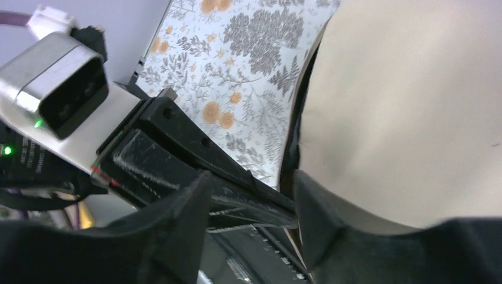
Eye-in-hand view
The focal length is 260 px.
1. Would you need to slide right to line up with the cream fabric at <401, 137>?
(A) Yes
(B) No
(A)
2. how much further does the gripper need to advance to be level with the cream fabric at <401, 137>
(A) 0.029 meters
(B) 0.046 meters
(B)
